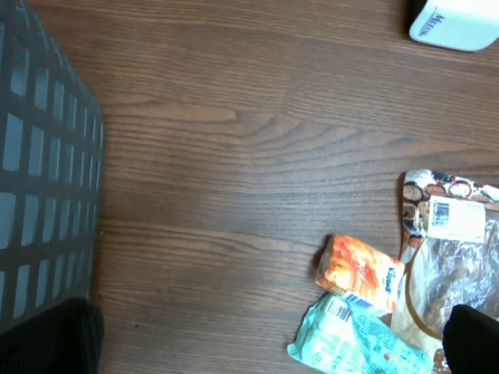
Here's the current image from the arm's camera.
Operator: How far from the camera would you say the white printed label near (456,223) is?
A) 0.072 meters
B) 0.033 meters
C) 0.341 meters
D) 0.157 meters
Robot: C
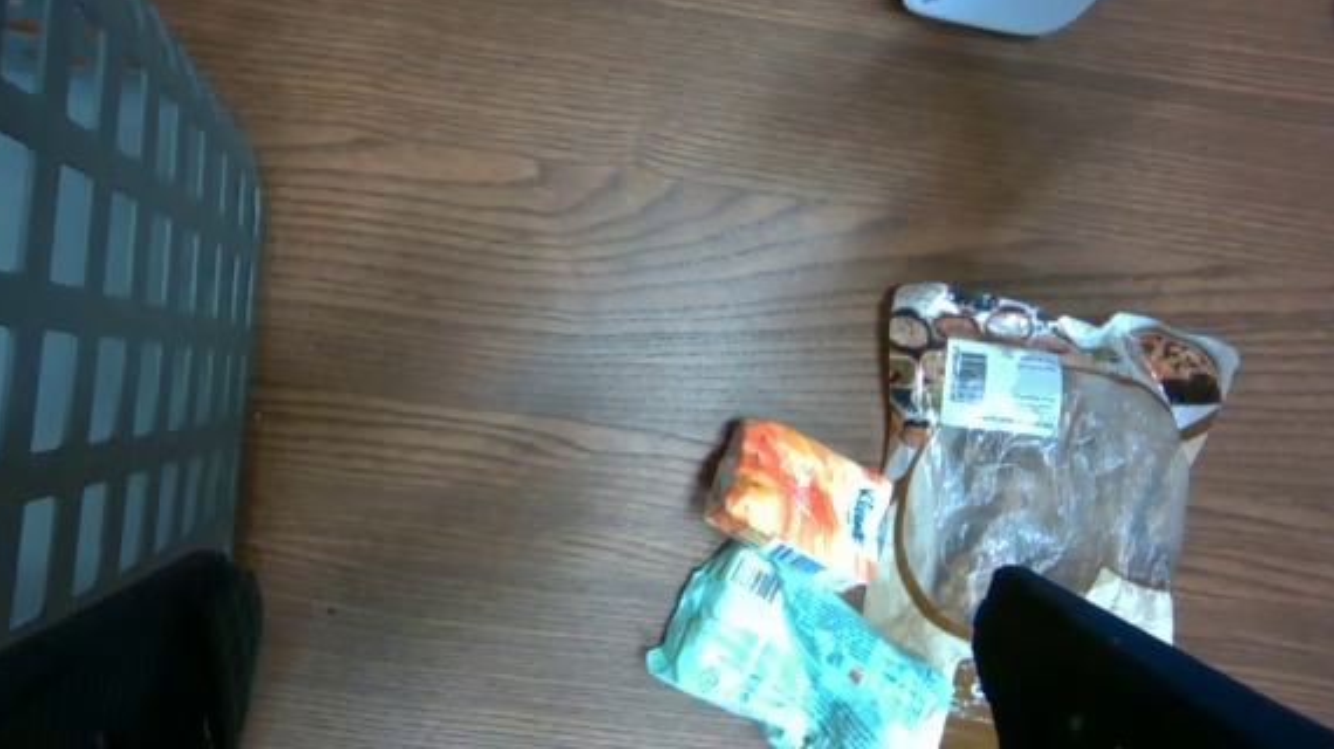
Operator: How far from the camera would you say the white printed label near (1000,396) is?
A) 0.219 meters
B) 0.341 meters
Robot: B
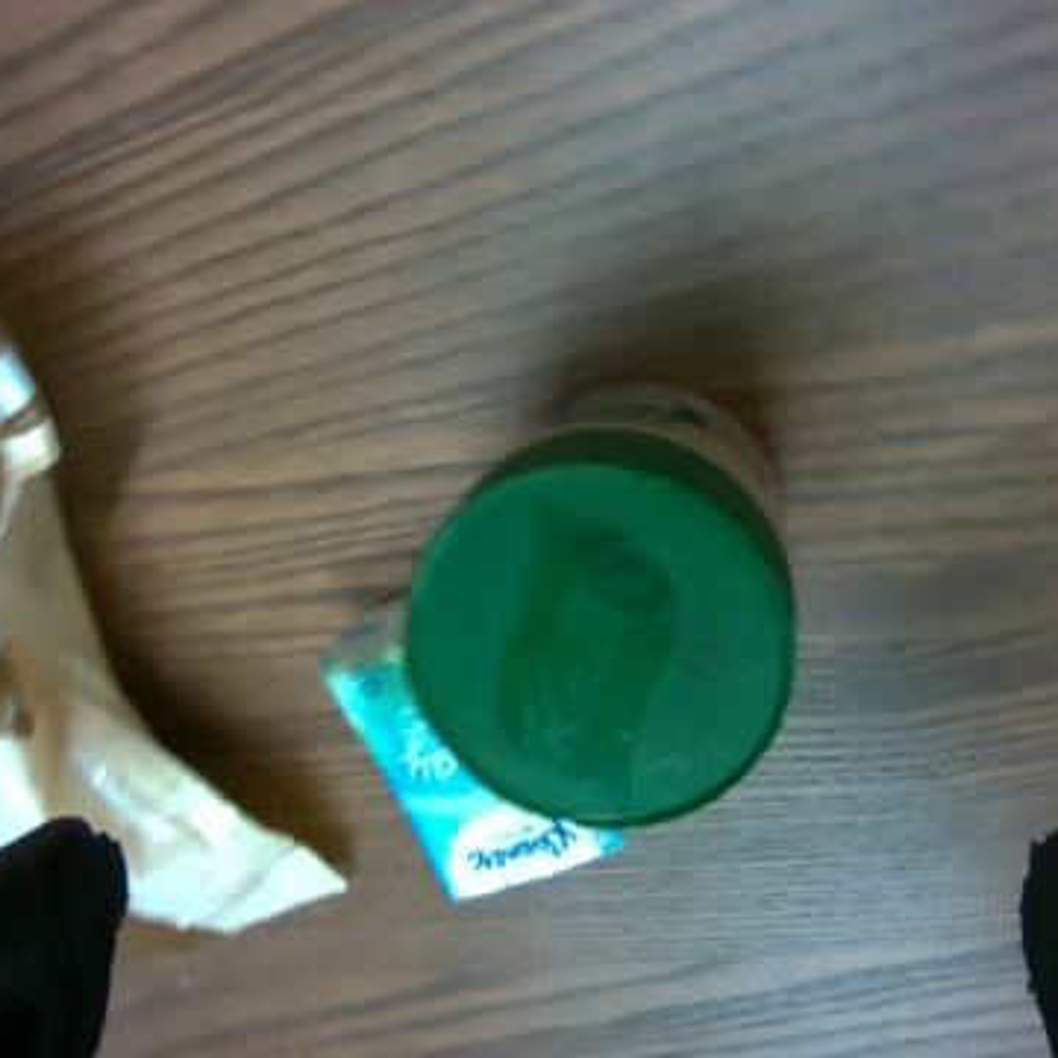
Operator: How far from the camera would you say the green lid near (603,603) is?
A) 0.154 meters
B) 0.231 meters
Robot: A
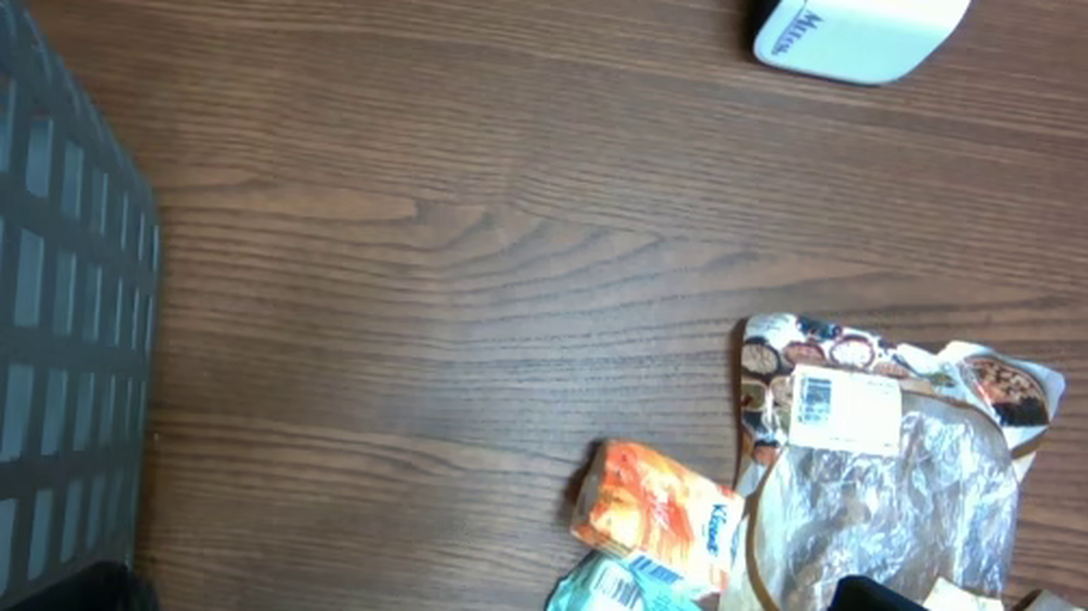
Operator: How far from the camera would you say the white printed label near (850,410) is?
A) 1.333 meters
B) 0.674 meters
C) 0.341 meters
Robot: C
